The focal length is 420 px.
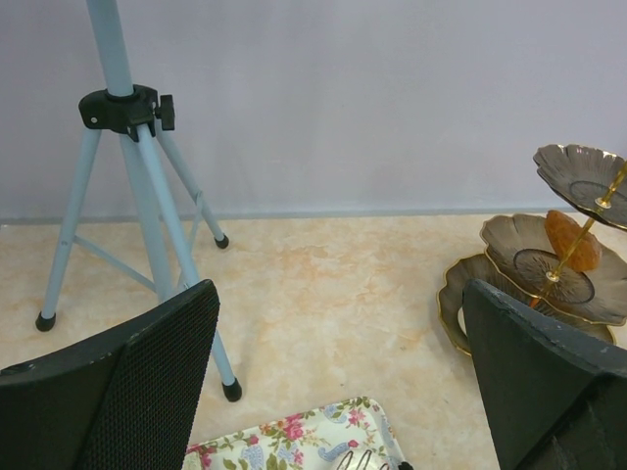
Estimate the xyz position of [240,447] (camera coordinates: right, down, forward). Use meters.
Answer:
(-0.076, 0.224, 0.448)

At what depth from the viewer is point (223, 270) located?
62.6cm

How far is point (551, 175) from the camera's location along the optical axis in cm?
44.2

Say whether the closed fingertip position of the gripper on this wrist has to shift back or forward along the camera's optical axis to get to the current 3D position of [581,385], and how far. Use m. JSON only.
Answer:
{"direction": "back", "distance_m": 0.076}

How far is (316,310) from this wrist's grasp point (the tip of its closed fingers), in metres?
0.45

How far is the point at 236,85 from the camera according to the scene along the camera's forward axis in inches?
23.45

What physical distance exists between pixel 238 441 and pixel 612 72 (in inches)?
30.44

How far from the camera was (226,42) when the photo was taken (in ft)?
1.82

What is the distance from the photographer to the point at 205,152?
65.8 centimetres

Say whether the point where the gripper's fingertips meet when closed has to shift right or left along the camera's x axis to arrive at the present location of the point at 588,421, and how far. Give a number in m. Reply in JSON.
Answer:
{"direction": "right", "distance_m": 0.039}

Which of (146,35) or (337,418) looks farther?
(146,35)

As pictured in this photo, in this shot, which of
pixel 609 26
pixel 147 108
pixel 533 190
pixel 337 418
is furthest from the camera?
pixel 533 190

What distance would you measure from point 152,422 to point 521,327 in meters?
0.09

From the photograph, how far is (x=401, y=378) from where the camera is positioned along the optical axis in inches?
20.75

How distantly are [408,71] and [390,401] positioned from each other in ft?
1.50

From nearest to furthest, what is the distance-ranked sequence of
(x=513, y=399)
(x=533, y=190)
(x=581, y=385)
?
1. (x=581, y=385)
2. (x=513, y=399)
3. (x=533, y=190)

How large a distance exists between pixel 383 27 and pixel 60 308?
0.56 metres

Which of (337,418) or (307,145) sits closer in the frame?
(337,418)

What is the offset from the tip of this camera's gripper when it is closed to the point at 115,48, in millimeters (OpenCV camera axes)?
(-156, -158, 172)

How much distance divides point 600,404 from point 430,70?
0.62 metres

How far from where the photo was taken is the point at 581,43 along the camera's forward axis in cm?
61.5

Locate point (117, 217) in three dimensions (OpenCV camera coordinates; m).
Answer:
(-0.312, -0.027, 0.693)

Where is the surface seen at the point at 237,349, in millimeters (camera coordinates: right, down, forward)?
(-94, 143, 537)

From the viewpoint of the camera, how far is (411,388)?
20.38 inches

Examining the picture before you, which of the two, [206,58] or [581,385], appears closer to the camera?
[581,385]

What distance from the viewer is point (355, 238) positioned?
2.314 feet

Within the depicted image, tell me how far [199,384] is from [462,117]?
657 mm
